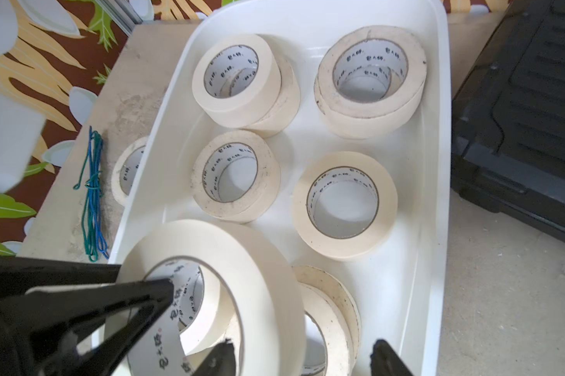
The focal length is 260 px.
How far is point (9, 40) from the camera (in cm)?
44.2
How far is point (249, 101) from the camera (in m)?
0.322
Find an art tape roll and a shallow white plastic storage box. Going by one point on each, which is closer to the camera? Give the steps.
Art tape roll: pixel (340, 166), depth ≈ 30.5 cm
Shallow white plastic storage box: pixel (302, 20), depth ≈ 35.9 cm
Comparison: 30.5 < 35.9
Closer: art tape roll
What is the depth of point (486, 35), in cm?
35.3
